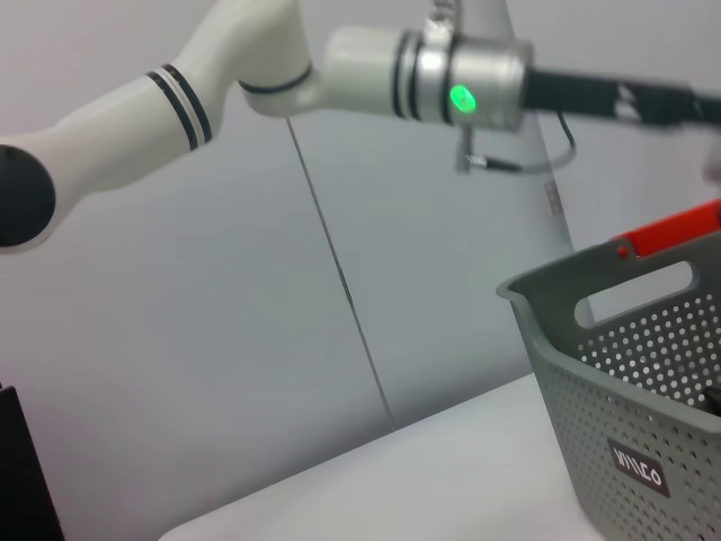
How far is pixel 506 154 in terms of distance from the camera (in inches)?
34.15

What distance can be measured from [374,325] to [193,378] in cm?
22.9

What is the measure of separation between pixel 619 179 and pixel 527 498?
1.380 ft

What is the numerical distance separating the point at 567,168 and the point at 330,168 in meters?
0.295

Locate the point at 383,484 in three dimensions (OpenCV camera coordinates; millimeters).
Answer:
(16, 218, 705)

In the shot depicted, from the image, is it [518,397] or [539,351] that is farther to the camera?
[518,397]

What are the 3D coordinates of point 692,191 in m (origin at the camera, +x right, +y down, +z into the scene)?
(0.372, -0.093, 0.790)

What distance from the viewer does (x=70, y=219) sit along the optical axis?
2.517ft

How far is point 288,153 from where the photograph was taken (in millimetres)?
813

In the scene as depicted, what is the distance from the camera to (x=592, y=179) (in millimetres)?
843

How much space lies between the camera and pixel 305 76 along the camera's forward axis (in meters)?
0.470

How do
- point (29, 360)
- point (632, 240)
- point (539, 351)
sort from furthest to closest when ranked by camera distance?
point (29, 360) > point (632, 240) > point (539, 351)

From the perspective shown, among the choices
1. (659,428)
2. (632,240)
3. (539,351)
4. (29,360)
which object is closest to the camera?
(659,428)

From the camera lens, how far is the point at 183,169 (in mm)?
788

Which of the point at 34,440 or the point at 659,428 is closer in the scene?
the point at 659,428

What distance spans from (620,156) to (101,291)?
0.624 metres

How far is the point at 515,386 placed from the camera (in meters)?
0.852

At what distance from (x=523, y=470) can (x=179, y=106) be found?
444 mm

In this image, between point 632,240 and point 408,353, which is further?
point 408,353

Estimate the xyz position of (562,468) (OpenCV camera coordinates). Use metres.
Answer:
(0.176, 0.177, 0.621)

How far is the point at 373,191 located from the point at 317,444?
32.5cm

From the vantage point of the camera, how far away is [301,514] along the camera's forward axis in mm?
699

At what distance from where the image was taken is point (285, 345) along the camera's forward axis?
83.7 cm
